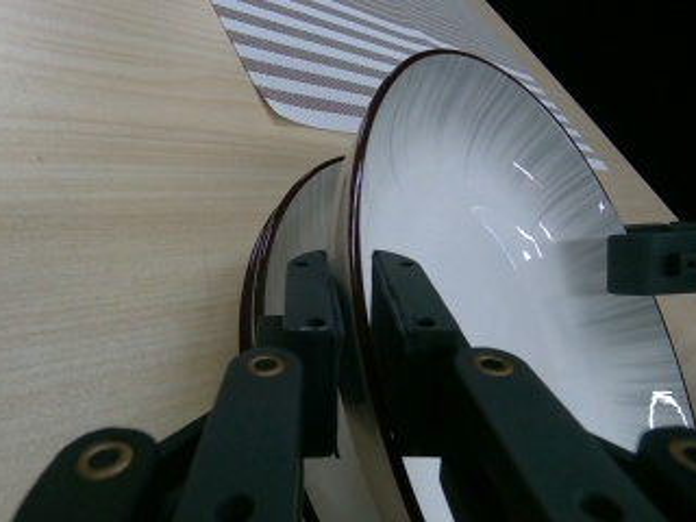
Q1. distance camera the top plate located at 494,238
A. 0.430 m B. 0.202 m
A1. B.

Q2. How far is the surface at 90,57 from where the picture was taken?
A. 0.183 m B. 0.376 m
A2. A.

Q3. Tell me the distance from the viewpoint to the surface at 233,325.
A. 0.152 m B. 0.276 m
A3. A.

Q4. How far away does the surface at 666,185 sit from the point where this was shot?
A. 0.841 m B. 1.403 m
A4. A.

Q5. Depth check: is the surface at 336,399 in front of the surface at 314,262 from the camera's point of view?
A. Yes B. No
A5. A.

